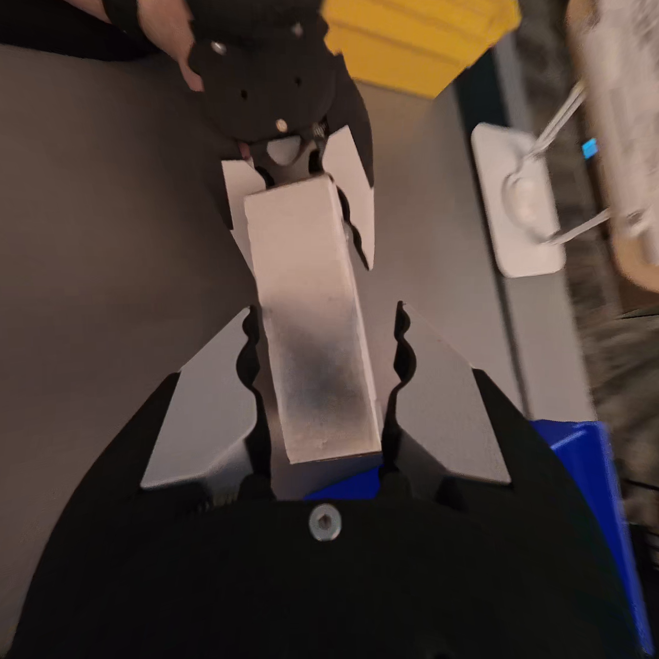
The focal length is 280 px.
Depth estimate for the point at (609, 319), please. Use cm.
about 203cm
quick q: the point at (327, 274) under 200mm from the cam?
yep
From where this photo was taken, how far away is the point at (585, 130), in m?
about 2.24m
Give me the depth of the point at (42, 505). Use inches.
about 7in
